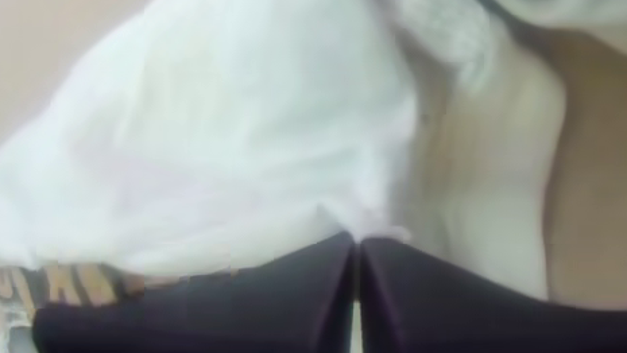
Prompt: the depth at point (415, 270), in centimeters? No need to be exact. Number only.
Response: 7

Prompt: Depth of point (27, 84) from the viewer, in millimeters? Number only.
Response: 270

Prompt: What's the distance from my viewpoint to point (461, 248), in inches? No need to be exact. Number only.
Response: 5

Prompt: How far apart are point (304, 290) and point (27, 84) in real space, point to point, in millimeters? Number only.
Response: 292

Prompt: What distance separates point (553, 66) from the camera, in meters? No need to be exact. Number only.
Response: 0.12

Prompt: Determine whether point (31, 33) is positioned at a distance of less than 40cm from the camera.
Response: yes

